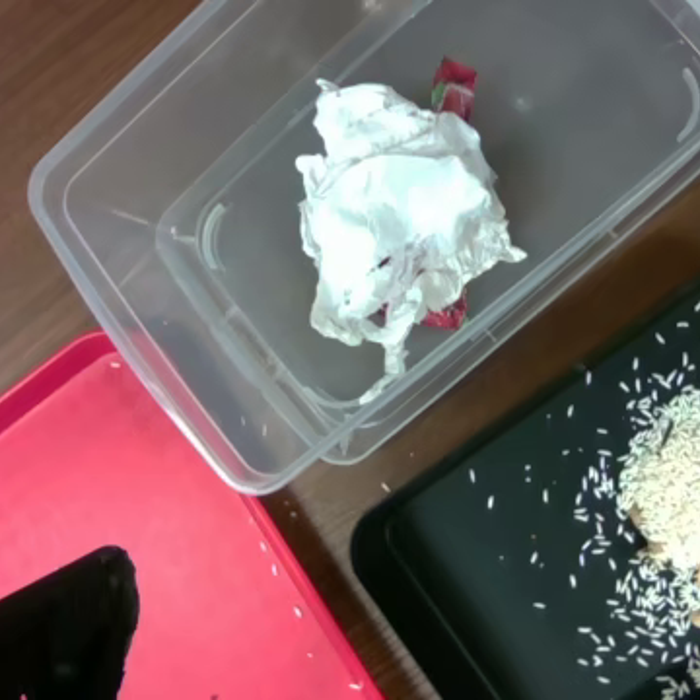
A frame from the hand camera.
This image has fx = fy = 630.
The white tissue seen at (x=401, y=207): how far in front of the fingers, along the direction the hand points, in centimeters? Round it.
24 cm or so.
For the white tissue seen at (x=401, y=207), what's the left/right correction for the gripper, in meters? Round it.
From here, 0.02 m left.
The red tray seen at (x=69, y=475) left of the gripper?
Yes
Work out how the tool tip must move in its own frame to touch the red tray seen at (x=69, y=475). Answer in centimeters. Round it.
In the end effector's frame, the offset from the fingertips to the red tray seen at (x=69, y=475) is 23 cm left, 16 cm down and 25 cm forward.
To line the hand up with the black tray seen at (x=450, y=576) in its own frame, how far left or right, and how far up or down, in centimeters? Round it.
It's 1 cm right and 19 cm down in the gripper's frame.
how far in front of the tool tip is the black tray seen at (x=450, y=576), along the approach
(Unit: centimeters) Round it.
Still 19 cm.
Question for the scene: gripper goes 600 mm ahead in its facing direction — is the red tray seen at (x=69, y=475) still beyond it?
No
